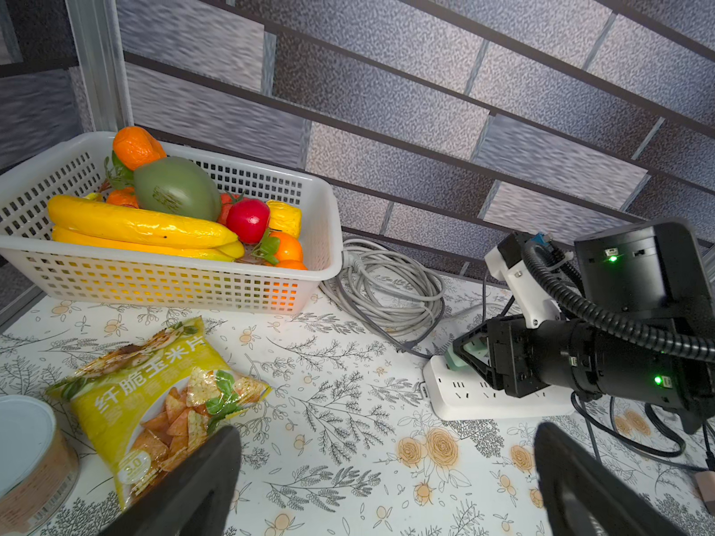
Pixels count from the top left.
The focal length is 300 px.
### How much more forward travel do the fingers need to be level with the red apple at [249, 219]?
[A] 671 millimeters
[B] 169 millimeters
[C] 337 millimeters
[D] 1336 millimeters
[C]

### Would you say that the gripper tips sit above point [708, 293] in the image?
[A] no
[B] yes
[A]

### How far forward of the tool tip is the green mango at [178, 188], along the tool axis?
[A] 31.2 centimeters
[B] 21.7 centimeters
[A]

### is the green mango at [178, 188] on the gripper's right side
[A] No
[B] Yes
[A]

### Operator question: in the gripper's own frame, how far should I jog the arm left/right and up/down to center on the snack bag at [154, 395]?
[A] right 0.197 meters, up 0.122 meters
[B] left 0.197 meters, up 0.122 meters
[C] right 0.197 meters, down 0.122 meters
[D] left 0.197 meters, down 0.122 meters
[D]

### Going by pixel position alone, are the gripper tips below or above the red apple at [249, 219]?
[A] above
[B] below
[B]

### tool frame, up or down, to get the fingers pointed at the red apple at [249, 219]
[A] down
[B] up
[A]

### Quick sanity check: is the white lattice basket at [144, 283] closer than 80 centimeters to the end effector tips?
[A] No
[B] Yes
[B]

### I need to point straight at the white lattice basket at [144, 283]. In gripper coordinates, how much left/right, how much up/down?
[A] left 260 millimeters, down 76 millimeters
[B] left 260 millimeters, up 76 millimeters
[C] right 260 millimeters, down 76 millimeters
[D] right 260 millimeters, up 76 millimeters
[A]

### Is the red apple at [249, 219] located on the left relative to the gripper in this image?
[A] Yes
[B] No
[A]

